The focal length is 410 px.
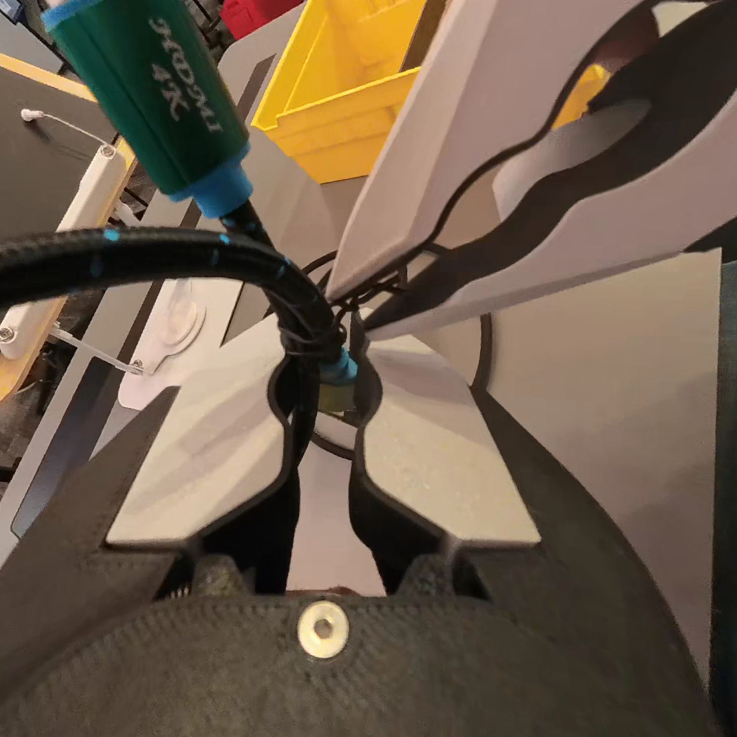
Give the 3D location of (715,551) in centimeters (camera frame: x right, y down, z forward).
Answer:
(19.4, 10.2, 25.8)

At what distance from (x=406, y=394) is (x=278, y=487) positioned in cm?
3.6

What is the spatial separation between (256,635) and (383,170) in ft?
0.25

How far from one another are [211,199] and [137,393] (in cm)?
49.3

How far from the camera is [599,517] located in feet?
0.23

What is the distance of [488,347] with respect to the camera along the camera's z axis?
0.963ft

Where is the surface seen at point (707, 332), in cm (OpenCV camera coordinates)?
(18.9, -2.2, 25.0)

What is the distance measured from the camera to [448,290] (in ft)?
0.28

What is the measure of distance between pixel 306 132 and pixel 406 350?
0.36 metres

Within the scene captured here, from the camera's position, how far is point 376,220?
0.08 metres

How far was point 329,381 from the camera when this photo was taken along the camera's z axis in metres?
0.11

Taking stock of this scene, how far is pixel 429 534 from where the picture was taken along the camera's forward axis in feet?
0.22

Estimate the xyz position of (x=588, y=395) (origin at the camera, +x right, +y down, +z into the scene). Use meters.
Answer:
(0.132, 0.015, 0.265)

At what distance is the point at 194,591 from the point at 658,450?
0.847ft

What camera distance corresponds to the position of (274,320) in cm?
11.4

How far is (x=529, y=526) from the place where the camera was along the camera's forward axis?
0.225 ft

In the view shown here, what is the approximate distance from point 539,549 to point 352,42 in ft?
1.96

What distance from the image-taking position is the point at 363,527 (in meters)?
0.08
